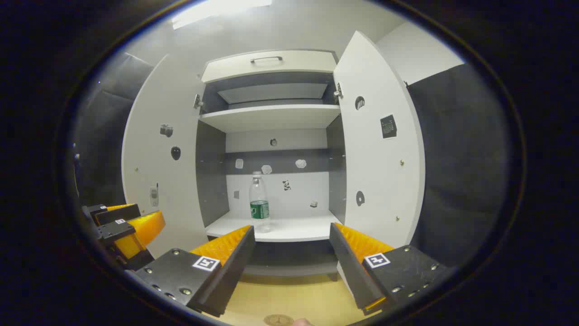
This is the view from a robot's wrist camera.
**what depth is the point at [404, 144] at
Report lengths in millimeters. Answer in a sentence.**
Measured from the camera, the point at [404, 144] is 167 millimeters away.

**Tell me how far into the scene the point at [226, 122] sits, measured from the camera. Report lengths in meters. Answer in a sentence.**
The depth of the point at [226, 122] is 0.493 meters.

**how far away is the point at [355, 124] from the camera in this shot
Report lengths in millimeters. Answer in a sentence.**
Looking through the camera, the point at [355, 124] is about 327 millimeters away.

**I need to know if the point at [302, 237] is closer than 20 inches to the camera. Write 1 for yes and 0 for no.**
1

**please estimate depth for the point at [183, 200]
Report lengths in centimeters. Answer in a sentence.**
The point at [183, 200] is at a depth of 29.8 centimeters.

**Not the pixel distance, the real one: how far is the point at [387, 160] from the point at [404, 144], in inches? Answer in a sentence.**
The distance of the point at [387, 160] from the point at [404, 144] is about 2.1 inches.

